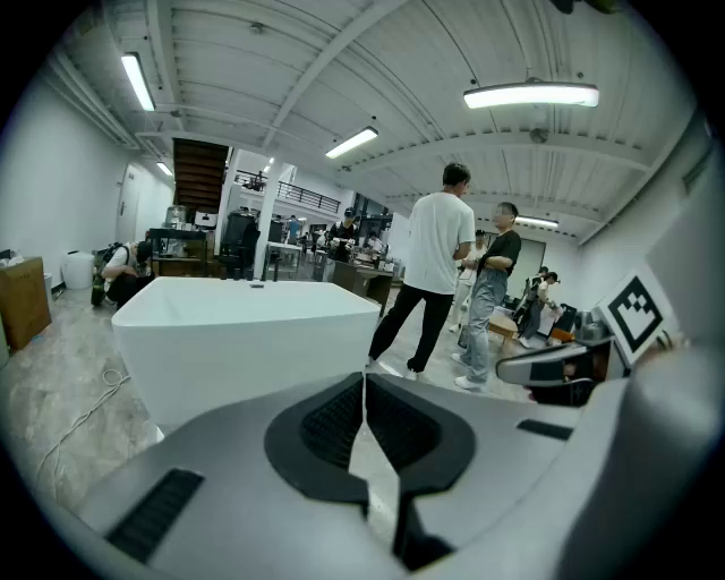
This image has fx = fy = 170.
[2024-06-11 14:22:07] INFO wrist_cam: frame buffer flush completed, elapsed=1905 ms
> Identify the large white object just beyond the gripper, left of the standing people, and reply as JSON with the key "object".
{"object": "bathtub"}
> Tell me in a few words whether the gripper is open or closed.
Closed, or nearly so.
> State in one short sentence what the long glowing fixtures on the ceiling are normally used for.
They are normally used to light up the room.
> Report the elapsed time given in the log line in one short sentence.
The elapsed time was 1905 ms.
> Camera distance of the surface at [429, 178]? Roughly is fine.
11 feet
